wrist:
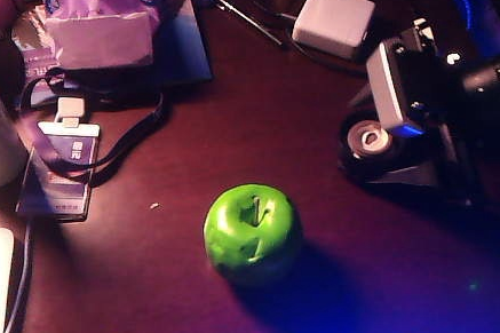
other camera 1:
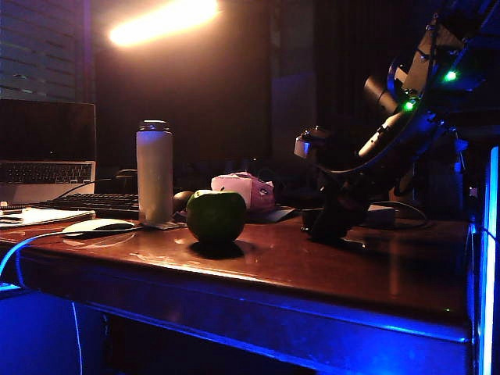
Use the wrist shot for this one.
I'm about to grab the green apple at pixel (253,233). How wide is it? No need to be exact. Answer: Around 0.08 m across.
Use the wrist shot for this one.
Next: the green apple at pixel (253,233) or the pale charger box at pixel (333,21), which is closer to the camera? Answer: The green apple is closest.
